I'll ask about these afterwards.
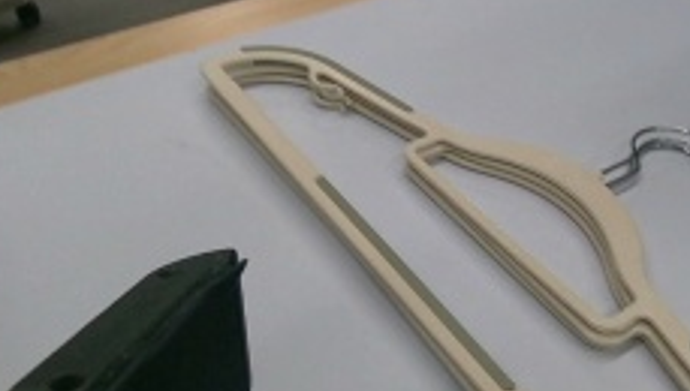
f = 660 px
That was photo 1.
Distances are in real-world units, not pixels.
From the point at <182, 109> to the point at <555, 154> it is 22 cm.
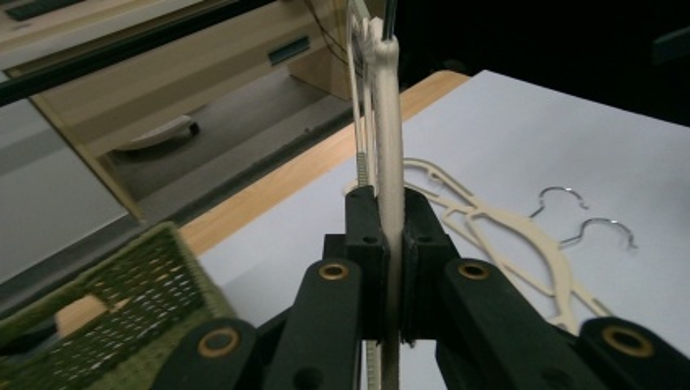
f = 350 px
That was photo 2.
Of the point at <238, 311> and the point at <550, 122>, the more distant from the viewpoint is the point at <550, 122>.
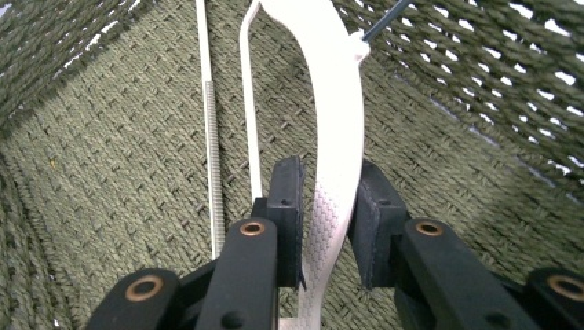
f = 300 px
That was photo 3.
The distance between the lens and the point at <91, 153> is 23 cm.
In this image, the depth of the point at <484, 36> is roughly 12 cm.
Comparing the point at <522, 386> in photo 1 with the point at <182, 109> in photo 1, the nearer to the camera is the point at <522, 386> in photo 1.
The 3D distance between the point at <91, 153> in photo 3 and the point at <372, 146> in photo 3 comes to 21 cm.
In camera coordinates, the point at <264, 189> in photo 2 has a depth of 57 cm.
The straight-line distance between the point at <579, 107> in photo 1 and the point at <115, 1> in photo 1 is 177 cm.
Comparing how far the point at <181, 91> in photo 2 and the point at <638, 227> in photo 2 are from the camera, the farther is the point at <181, 91> in photo 2.
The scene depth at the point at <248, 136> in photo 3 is 20 cm.
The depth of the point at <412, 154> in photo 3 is 17 cm.
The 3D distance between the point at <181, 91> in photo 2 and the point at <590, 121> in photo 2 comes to 132 cm.
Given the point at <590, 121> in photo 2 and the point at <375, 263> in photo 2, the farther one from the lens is the point at <590, 121> in photo 2.
